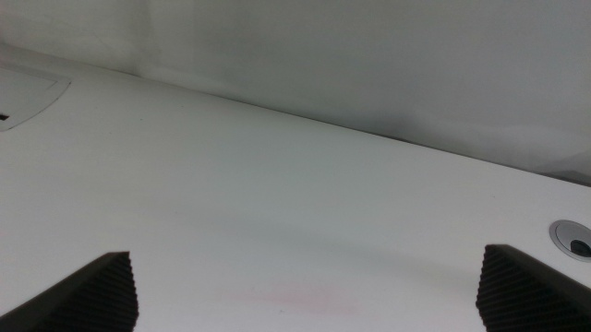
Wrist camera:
the round grey grommet at [569, 233] horizontal offset from tool tip:
28.6cm right.
fingertip plane to the round grey grommet at [569, 233]:
29.9cm.
